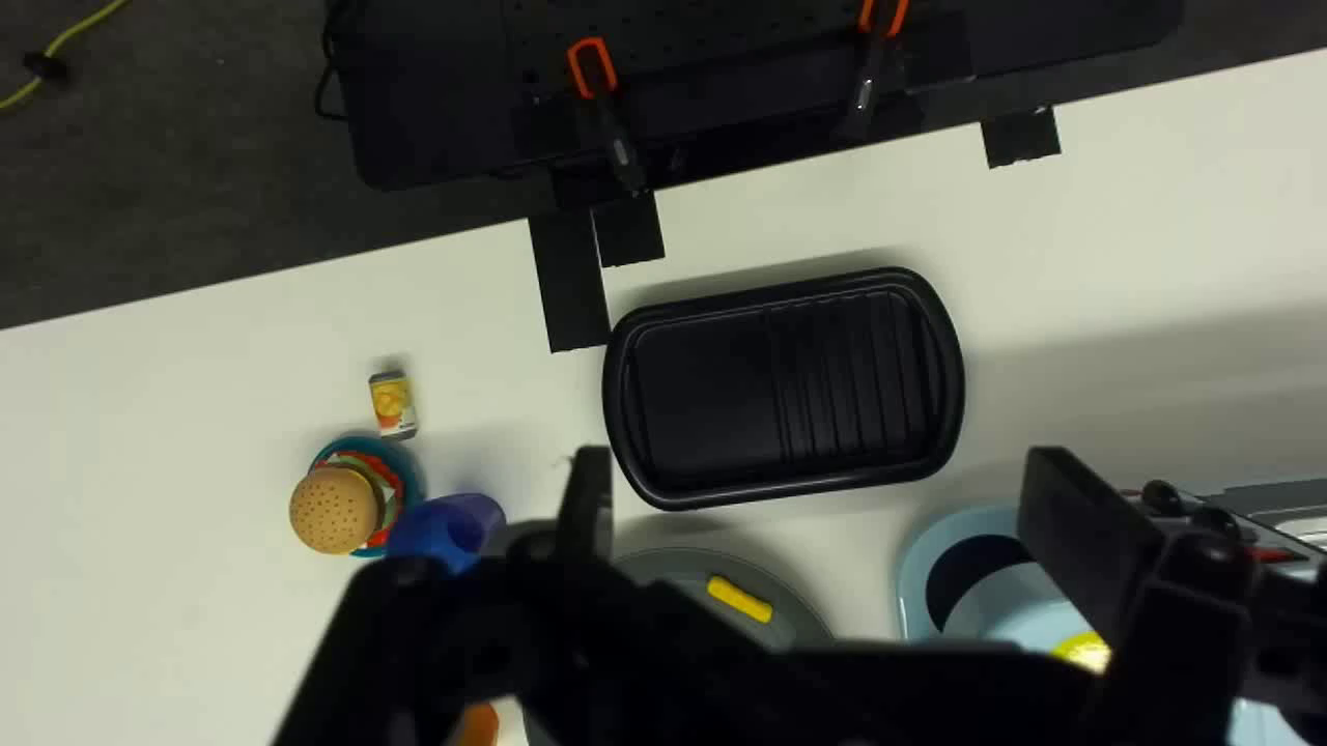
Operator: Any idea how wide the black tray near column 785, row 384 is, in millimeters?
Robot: My estimate is 154 millimeters.
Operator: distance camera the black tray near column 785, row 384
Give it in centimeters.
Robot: Depth: 57.2 centimeters.
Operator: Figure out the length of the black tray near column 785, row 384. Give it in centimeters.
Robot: 26.1 centimeters.
